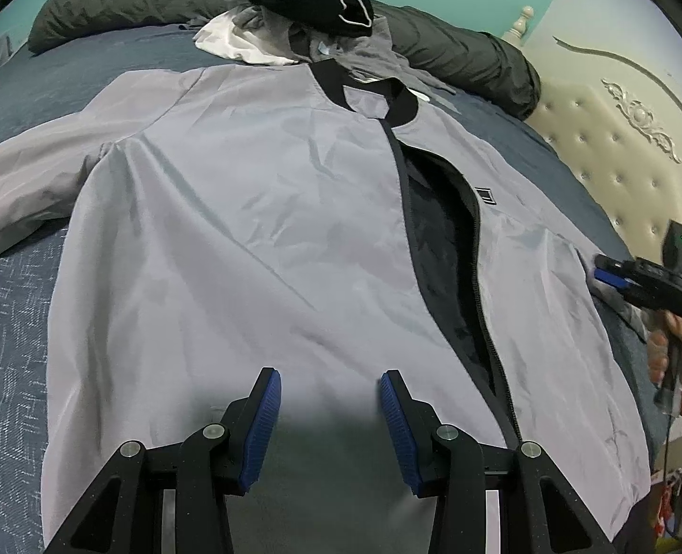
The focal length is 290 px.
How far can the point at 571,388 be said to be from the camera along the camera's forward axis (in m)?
0.18

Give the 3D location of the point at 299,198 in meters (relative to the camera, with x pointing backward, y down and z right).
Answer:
(-0.188, -0.052, -0.027)

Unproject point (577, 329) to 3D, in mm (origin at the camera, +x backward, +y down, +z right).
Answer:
(-238, 50, 257)

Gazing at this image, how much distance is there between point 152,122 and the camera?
17.2cm

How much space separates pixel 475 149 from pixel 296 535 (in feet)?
1.56

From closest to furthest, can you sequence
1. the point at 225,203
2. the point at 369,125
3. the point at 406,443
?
1. the point at 406,443
2. the point at 225,203
3. the point at 369,125

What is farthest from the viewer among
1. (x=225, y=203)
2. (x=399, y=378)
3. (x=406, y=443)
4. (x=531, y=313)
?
(x=531, y=313)

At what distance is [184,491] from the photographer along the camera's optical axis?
4.8 centimetres

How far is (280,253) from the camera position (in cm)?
16.3

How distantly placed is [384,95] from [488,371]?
1.364 ft

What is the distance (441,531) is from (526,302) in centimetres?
23.9

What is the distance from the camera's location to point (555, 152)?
76.9 cm

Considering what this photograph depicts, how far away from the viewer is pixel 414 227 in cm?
23.3

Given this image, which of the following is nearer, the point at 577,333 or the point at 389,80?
the point at 577,333

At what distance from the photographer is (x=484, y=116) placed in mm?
703

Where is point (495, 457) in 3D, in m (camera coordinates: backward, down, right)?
(-0.065, 0.052, 0.046)

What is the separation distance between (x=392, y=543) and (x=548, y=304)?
257 millimetres

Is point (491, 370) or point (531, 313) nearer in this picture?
point (491, 370)

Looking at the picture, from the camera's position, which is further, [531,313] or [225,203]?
[531,313]

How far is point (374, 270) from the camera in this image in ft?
0.61

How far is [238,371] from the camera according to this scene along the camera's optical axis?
0.12m

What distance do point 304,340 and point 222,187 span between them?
11.0 cm

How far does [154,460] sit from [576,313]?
377mm
